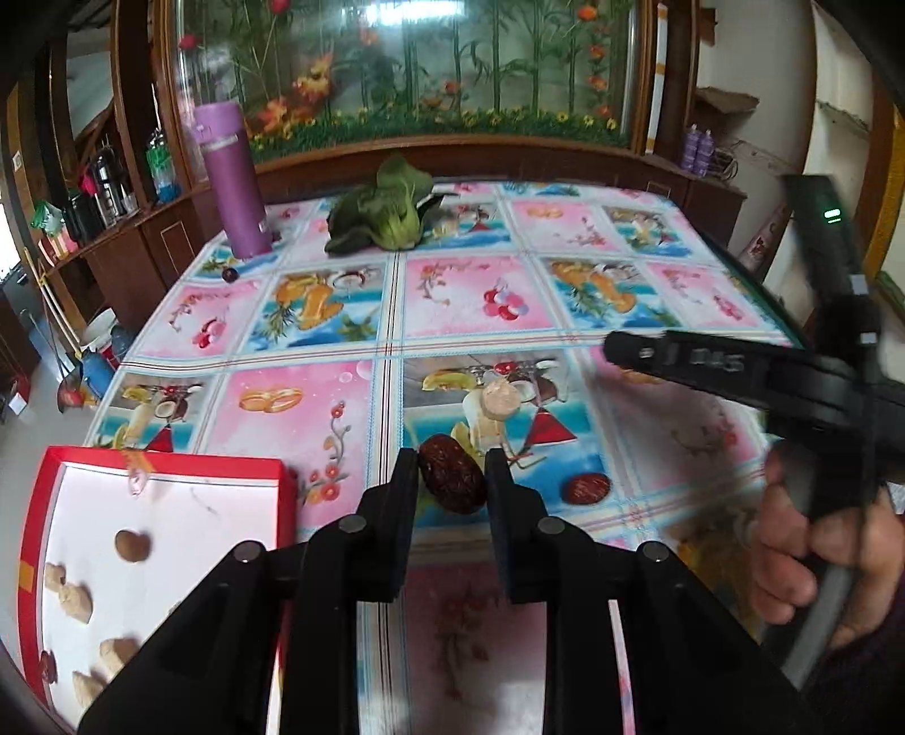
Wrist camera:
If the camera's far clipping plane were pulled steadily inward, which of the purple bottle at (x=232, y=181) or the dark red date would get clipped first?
the purple bottle

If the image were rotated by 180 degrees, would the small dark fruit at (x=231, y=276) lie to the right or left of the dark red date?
right

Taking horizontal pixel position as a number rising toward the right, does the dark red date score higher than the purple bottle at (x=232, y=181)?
yes

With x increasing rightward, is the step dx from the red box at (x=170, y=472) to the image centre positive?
yes

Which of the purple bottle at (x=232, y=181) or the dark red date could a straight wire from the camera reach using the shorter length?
the dark red date

